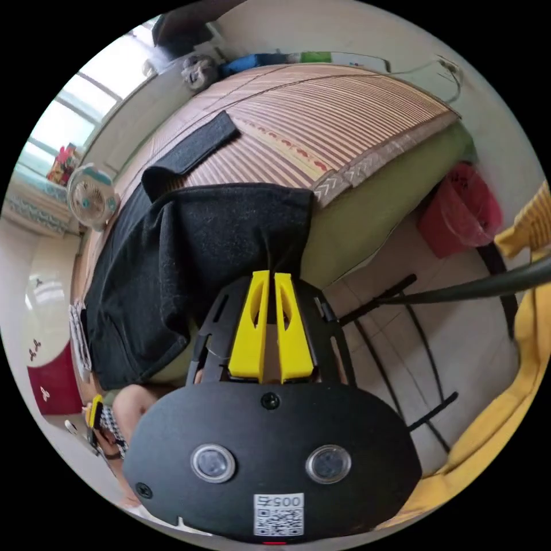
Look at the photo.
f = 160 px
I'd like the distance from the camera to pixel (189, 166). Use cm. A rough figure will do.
22
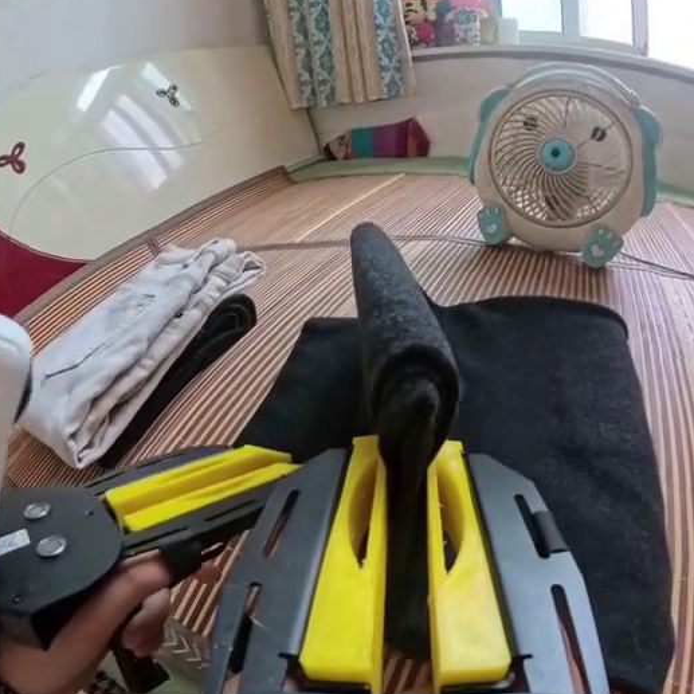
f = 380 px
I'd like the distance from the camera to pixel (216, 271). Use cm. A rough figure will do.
48
